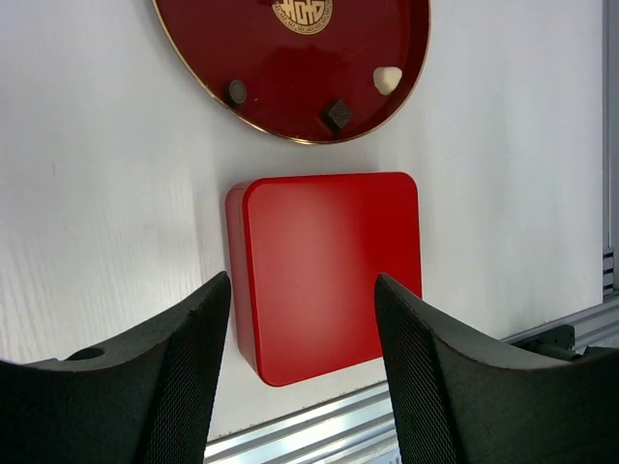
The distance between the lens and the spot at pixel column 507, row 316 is 56 cm.
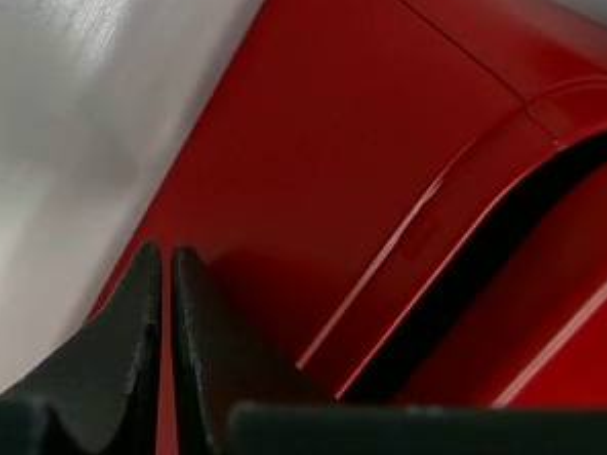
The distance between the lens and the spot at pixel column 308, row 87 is 13 cm.
